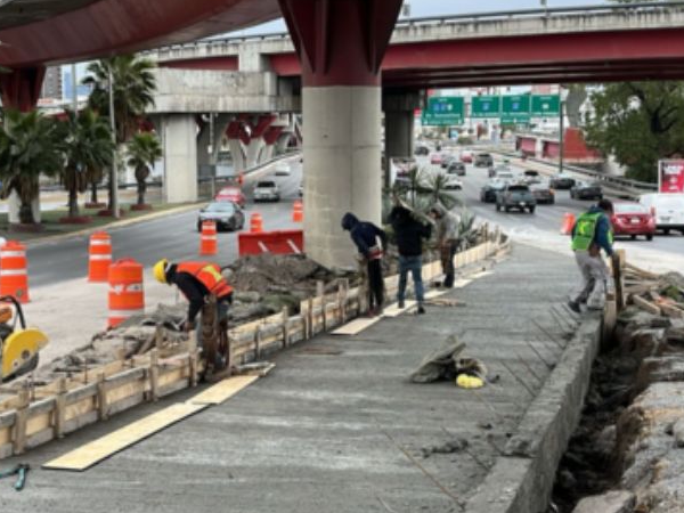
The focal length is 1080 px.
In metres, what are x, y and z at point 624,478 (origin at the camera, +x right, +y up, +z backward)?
(2.20, -1.74, -8.65)

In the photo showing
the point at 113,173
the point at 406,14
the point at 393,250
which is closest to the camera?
the point at 393,250

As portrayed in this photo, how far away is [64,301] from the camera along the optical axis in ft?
70.7

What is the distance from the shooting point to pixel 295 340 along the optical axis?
567 inches

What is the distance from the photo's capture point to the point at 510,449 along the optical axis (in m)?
8.27

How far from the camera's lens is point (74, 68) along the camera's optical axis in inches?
1960

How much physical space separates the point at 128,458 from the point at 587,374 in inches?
276

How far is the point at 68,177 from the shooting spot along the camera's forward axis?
170 feet

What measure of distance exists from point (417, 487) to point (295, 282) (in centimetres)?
1481

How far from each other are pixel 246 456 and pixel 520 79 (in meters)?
63.8

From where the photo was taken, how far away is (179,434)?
9.25m

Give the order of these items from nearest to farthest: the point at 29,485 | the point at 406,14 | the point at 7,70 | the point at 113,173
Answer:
1. the point at 29,485
2. the point at 7,70
3. the point at 113,173
4. the point at 406,14

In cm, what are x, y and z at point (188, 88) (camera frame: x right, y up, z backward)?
(-974, 1069, -6832)

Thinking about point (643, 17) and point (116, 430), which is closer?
point (116, 430)

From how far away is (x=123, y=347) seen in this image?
38.8ft

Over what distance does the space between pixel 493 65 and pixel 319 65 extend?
108 ft

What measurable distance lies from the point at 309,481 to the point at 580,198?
241 feet

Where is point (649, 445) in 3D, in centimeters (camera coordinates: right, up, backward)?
(244, -150, -879)

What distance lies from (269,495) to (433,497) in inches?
44.4

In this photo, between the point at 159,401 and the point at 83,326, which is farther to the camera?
the point at 83,326

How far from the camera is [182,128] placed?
233ft

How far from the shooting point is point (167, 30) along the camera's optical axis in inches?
1443

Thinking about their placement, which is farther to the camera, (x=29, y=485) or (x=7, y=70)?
(x=7, y=70)
